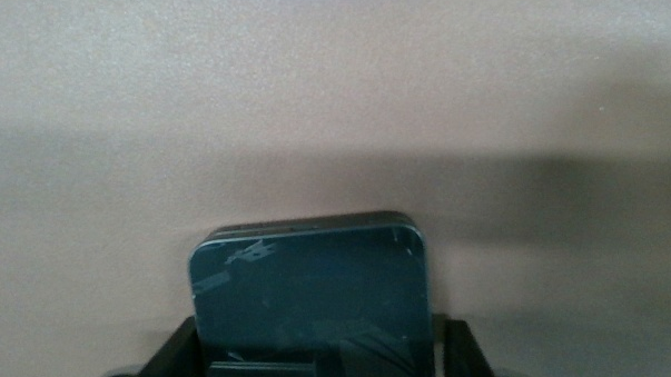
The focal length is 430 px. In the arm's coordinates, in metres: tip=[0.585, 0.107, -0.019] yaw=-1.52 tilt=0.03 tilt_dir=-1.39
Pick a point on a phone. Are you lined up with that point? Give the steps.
Phone: pixel (313, 307)
Where the gripper would land: (330, 332)
Offset right in the picture ≈ -0.004 m
Offset up in the picture ≈ 0.022 m
Picture right, in the arm's axes = (cos(yaw), sin(yaw)) = (cos(-1.52), sin(-1.52)) = (0.051, -0.999)
Picture up, in the arm's axes = (-sin(yaw), cos(yaw)) = (0.999, 0.051)
Move = offset right · picture right + offset up · picture up = -0.004 · (0.051, -0.999) + 0.022 · (0.999, 0.051) = (0.022, 0.005) m
Target = tip + move = (0.585, 0.107) + (0.022, 0.005) = (0.607, 0.112) m
Length of the move = √(0.022² + 0.005²) = 0.023 m
Lined up (within 0.02 m)? 0.023 ≥ 0.02, so no
